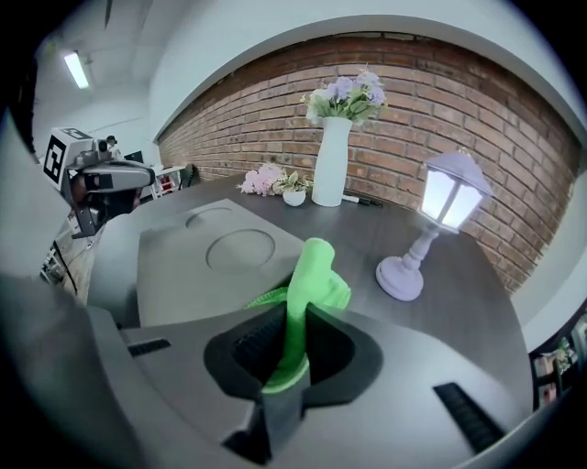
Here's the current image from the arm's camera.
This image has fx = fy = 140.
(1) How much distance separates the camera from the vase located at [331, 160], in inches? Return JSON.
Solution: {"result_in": 13.0}
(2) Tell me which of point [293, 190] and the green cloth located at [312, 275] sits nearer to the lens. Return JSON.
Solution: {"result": "green cloth located at [312, 275]"}
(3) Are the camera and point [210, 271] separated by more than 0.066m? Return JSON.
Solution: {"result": true}
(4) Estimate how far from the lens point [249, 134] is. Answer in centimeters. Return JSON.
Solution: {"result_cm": 70.0}
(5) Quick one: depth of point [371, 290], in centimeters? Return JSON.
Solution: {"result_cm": 16.6}
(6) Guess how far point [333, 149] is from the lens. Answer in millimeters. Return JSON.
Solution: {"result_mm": 315}
